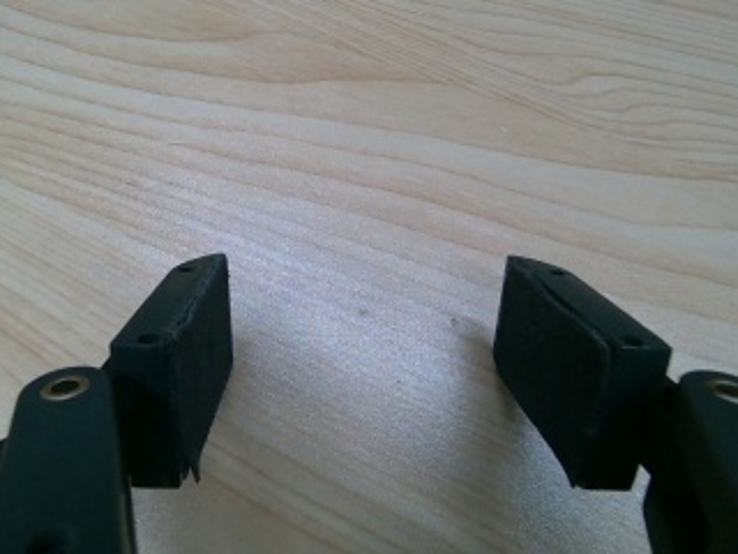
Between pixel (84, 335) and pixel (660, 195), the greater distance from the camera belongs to pixel (660, 195).
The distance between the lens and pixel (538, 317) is 81 millimetres.
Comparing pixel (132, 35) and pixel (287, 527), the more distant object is pixel (132, 35).
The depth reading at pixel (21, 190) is 121 millimetres.
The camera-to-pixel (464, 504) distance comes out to 94 millimetres.
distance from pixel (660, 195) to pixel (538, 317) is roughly 78 millimetres
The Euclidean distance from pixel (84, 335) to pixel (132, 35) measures 103 millimetres.
